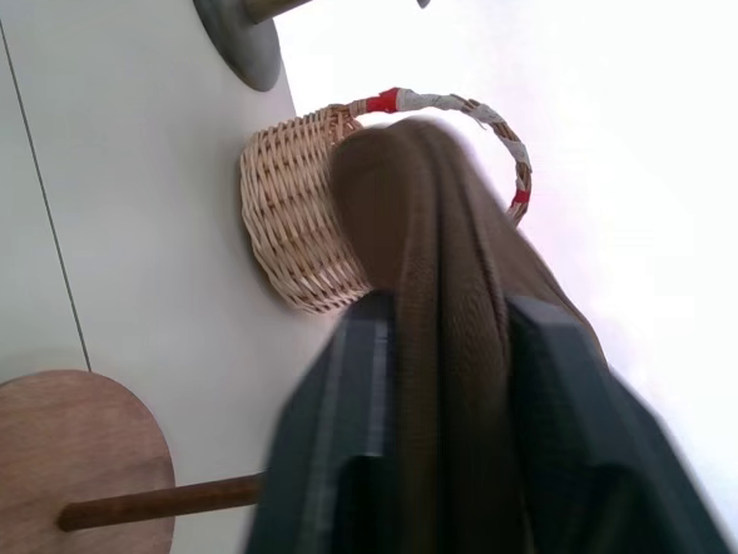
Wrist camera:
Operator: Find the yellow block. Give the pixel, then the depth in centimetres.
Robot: I can't spot any yellow block.
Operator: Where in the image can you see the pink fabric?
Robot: I can't see the pink fabric here.
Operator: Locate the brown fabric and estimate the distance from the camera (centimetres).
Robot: 441,301, 8 cm
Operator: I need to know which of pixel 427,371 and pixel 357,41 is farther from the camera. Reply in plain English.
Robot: Pixel 357,41 is further.
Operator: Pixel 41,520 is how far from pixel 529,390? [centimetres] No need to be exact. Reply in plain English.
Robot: 23 cm or so.
